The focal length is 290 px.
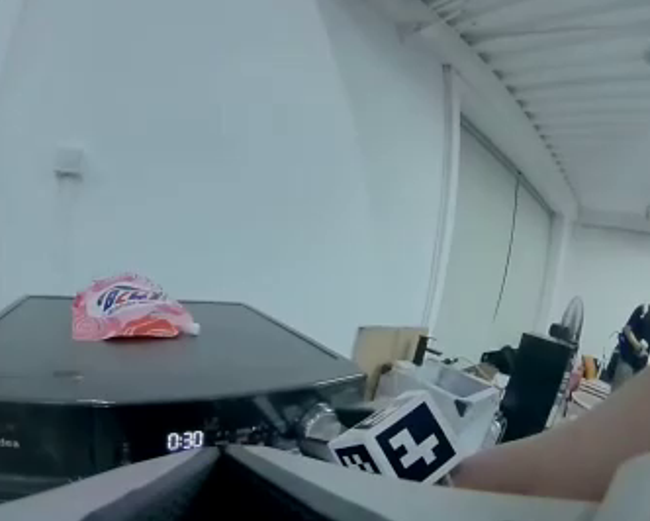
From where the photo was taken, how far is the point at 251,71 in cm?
103.2

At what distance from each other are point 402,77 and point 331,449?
1.820 meters

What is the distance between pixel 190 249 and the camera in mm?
944

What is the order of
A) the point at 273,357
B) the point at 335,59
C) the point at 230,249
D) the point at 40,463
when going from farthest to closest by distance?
the point at 335,59 → the point at 230,249 → the point at 273,357 → the point at 40,463

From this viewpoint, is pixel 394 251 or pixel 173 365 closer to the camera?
pixel 173 365

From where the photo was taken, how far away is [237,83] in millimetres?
1002

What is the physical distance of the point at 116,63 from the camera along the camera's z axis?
0.725 metres

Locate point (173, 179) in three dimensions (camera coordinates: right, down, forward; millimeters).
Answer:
(-485, -288, 886)

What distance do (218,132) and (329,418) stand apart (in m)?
0.974

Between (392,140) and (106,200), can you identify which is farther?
(392,140)

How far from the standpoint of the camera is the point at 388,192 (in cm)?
154.3

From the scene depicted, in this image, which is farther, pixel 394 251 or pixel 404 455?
pixel 394 251

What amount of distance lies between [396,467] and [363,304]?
4.311 feet

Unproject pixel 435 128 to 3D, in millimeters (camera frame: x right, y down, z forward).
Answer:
(683, -774, 1789)

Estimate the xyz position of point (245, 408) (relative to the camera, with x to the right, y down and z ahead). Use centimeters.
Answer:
(-8.1, 16.7, 29.9)

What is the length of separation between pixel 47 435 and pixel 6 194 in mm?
870

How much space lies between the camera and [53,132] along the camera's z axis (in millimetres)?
625

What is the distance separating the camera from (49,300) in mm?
457

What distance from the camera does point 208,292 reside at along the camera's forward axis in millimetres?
998

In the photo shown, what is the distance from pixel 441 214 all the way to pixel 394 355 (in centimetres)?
87.2

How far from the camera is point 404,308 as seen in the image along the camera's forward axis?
5.677ft

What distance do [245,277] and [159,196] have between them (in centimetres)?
43.4

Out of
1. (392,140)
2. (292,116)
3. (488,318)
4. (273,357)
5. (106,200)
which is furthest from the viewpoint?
(488,318)
